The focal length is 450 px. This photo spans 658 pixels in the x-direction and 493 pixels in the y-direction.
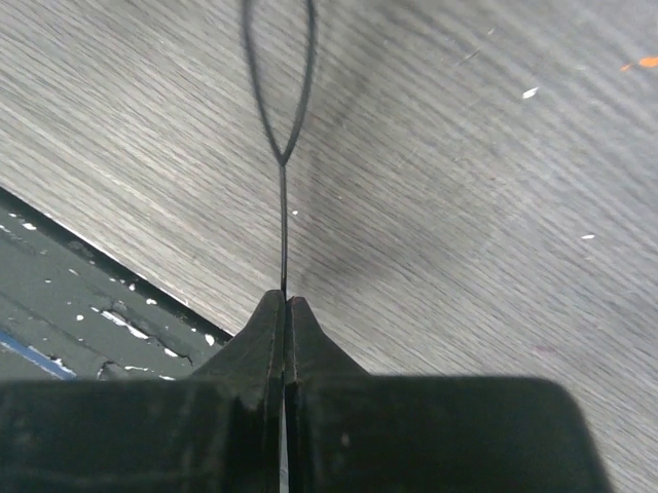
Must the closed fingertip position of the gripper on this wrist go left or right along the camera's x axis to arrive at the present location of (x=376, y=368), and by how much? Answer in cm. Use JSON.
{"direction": "right", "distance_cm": 3.3}

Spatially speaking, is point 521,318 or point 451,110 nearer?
point 451,110

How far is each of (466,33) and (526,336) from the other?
0.334 feet

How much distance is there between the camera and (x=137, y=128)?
0.468 ft

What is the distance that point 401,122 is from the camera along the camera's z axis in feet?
0.445

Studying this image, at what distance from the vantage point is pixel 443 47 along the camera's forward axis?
0.127 m

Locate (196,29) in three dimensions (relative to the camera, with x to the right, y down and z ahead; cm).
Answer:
(-3.9, -6.5, 12.9)

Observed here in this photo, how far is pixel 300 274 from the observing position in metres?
0.159

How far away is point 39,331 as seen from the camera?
180mm

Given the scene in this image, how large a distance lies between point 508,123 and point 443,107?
1.9 cm

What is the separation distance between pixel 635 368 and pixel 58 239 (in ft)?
0.709

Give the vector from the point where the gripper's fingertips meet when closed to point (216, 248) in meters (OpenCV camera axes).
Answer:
(-0.026, -0.019, 0.009)

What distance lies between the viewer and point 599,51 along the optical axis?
0.124 meters

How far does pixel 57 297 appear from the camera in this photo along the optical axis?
17.2 cm

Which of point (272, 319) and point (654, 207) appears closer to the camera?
point (272, 319)

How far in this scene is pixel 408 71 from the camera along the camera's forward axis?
0.426ft

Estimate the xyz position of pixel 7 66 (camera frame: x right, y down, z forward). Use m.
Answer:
(-0.106, -0.060, 0.138)

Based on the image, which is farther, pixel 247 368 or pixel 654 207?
pixel 654 207

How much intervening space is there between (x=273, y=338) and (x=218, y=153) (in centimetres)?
7.1

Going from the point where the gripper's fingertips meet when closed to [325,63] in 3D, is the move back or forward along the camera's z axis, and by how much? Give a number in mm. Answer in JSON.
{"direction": "back", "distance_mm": 18}

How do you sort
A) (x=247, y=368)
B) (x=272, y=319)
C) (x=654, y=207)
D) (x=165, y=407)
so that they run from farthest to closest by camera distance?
(x=654, y=207) → (x=272, y=319) → (x=247, y=368) → (x=165, y=407)

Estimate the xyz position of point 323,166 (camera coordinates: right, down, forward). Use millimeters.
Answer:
(-2, -25, 143)

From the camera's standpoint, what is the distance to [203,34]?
0.130 meters

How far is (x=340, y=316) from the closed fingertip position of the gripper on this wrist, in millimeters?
26

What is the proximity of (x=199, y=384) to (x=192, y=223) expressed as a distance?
12.8cm

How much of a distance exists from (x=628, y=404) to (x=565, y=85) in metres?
0.117

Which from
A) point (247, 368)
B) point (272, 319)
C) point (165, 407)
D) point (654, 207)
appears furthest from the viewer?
point (654, 207)
